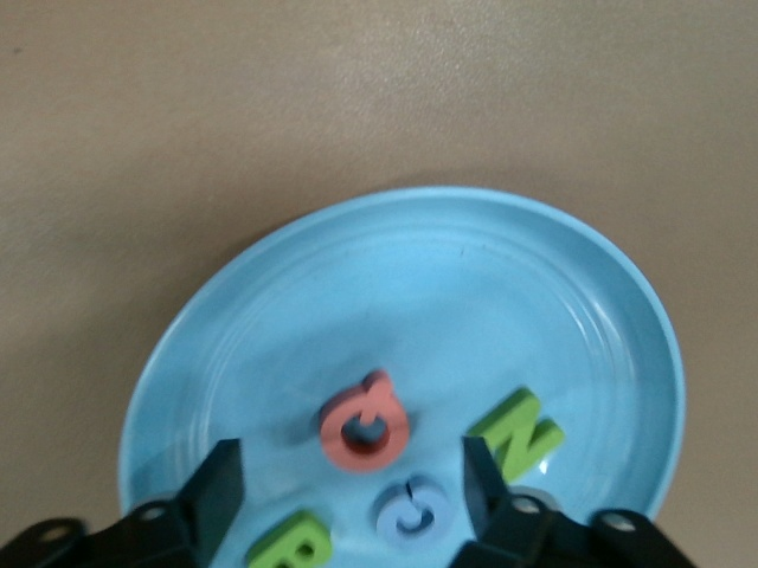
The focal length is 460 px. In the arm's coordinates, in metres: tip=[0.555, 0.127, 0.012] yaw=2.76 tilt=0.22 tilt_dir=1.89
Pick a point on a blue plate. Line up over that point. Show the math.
Blue plate: at (480, 295)
Where the gripper would land: (350, 447)
Offset right in the picture ≈ 0.049 m
Offset up in the picture ≈ 0.053 m
Picture right, in the arm's axes = (cos(yaw), sin(yaw)) = (cos(2.76), sin(2.76)) = (-0.928, 0.372)
Picture up, in the arm's axes = (-sin(yaw), cos(yaw)) = (-0.372, -0.928)
Move = offset right * picture right + offset up * picture up = 0.049 * (-0.928, 0.372) + 0.053 * (-0.372, -0.928) = (-0.065, -0.031) m
New position = tip + move = (0.555, 0.127) + (-0.065, -0.031) = (0.490, 0.096) m
Distance to move = sqrt((-0.065)^2 + (-0.031)^2) = 0.072 m
Lined up before moving (within 0.02 m)? 0.072 >= 0.02, so no
